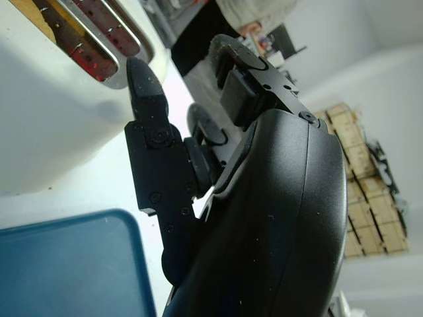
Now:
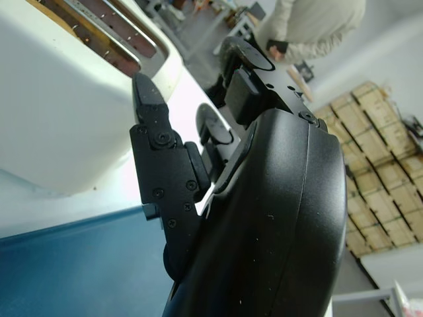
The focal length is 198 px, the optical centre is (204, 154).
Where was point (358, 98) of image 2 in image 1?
[331, 117]
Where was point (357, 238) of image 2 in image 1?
hidden
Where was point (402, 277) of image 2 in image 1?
[347, 285]
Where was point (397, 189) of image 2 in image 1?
[353, 205]
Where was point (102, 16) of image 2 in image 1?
[81, 0]
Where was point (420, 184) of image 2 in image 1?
[373, 203]
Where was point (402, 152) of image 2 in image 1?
[362, 172]
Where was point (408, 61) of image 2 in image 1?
[381, 89]
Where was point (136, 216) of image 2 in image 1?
[95, 222]
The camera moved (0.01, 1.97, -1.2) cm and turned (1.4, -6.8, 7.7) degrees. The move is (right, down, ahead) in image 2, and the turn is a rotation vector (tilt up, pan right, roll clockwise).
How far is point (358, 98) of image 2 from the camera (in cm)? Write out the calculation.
In image 1: (331, 117)
Lens distortion: small
Without the rotation = (331, 117) rotated by (-1.4, 6.8, -7.7) degrees = (360, 99)
Parallax in x = 360 − 358 = 2 px, too small to triangulate
Depth ≈ 223.1 cm
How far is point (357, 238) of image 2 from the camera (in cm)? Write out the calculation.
In image 1: hidden, so can't triangulate
Depth ≈ 244.4 cm
